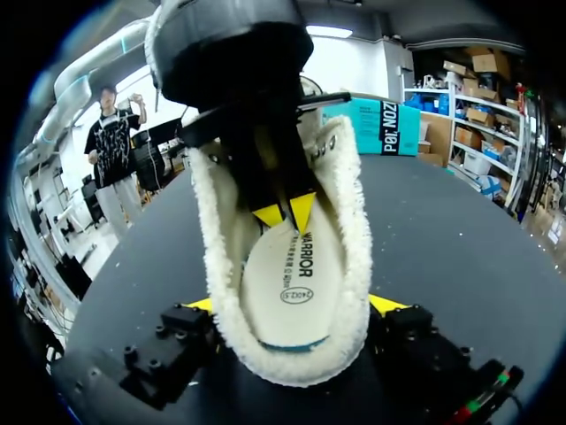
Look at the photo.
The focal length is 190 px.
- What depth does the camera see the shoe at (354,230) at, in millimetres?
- About 81 mm from the camera.
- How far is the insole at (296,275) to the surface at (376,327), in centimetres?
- ~5.0 cm
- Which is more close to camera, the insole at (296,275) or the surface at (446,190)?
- It's the insole at (296,275).
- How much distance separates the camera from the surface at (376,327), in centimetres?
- Estimated at 7.3 cm.
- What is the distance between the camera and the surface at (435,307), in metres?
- 0.092 m.
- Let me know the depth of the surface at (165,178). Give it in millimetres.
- 2039 mm or so.
